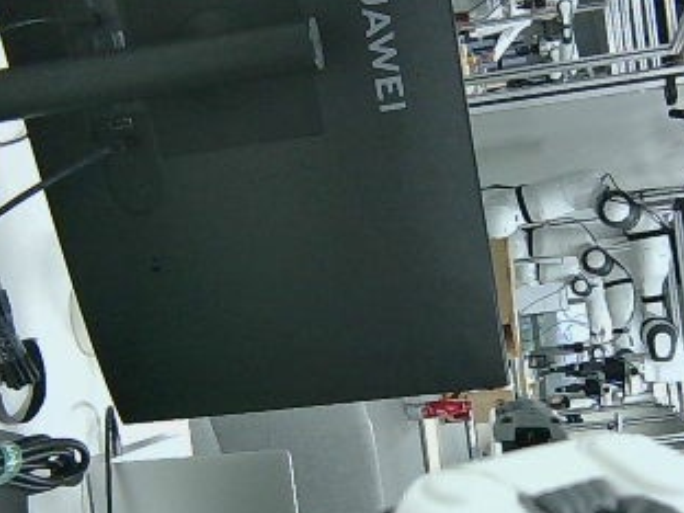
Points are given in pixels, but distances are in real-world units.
> distance the point at (62, 18) and the point at (400, 349)
32.4cm
> distance camera the point at (229, 220)
74.9cm
> What's the camera's distance to the point at (226, 240)?
75.5cm
> What's the range from the camera to the point at (187, 31)?
71.5cm
